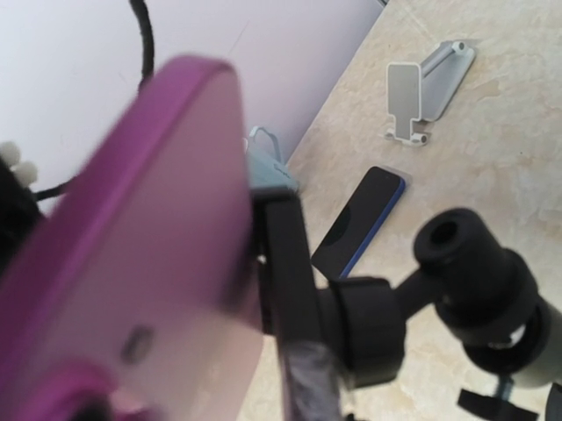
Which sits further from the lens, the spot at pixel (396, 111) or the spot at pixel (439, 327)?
Probably the spot at pixel (396, 111).
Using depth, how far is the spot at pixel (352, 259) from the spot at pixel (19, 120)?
~521 millimetres
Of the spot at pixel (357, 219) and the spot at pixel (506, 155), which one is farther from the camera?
The spot at pixel (357, 219).
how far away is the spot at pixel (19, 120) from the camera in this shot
612 millimetres from the camera.
